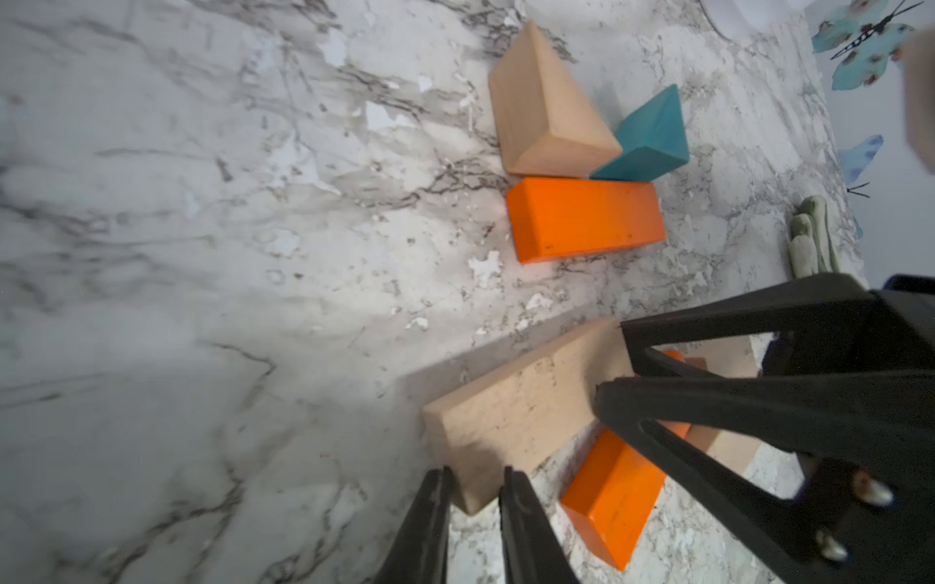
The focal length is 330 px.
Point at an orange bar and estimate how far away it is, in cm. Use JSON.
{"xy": [572, 217], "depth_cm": 13.2}
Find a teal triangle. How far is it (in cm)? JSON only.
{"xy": [650, 132], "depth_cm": 14.5}
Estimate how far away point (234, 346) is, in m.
0.082
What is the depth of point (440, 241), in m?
0.116
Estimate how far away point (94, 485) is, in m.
0.067
